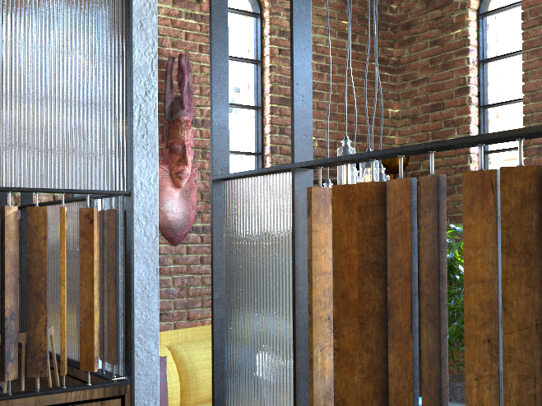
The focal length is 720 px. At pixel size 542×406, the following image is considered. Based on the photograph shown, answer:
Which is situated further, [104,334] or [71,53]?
[104,334]

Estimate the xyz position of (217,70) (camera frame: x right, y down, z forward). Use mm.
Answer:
(-134, -329, 1808)

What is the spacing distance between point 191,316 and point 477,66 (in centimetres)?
256

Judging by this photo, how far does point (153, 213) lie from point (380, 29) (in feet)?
11.0

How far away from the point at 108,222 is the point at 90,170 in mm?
205

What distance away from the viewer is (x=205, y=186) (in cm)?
448

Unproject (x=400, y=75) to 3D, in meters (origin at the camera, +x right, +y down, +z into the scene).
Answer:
(0.96, -0.95, 5.46)

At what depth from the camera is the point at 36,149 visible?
212 centimetres

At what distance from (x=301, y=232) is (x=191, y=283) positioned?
296 centimetres

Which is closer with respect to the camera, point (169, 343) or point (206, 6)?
point (169, 343)

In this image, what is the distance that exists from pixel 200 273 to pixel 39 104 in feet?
7.97

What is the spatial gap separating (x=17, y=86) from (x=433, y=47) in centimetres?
371

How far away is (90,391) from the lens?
7.08ft

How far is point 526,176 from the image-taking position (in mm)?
1090

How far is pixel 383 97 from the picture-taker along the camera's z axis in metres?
5.42

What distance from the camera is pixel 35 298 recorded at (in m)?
2.09

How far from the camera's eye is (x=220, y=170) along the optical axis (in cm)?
180

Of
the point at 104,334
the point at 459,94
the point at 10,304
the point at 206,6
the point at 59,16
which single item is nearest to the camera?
the point at 10,304

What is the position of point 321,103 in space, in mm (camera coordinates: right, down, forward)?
(343, -691, 5063)

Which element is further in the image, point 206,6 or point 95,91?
point 206,6

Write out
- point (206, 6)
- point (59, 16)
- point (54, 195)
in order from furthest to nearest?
point (206, 6)
point (54, 195)
point (59, 16)

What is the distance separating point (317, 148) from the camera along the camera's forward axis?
5.04 meters

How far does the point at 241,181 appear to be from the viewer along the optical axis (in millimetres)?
1735
